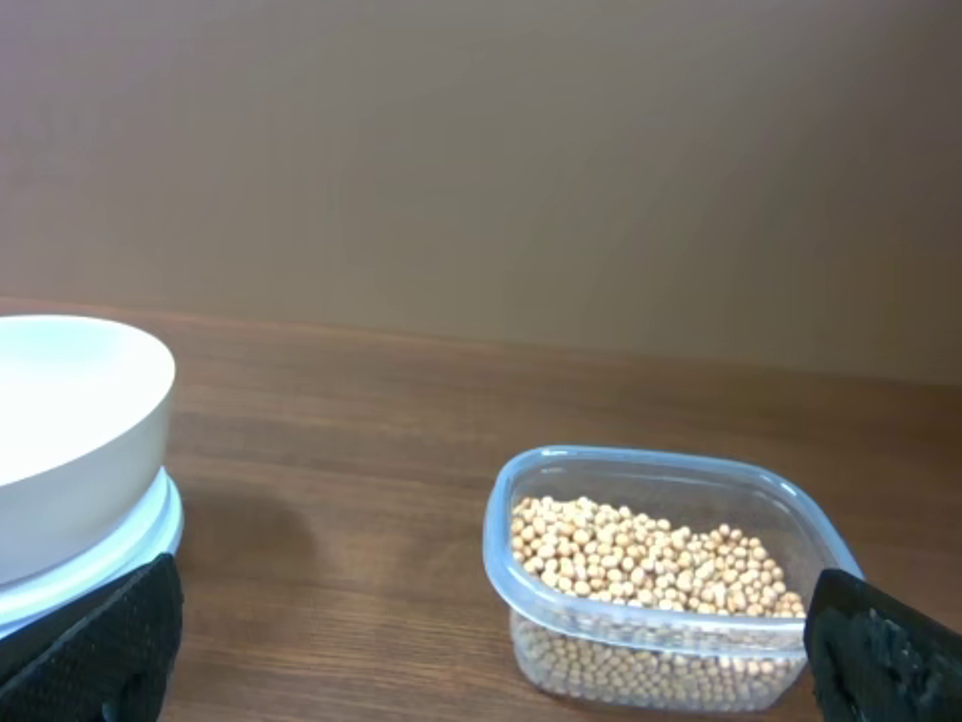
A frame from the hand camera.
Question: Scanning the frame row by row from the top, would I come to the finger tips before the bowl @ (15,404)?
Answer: Nope.

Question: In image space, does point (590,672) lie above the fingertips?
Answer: Nope.

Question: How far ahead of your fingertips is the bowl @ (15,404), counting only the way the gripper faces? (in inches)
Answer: It's 9.5 inches.

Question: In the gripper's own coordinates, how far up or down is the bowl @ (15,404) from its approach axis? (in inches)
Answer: The gripper should go 3.9 inches down.

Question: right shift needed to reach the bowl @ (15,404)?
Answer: Nope.

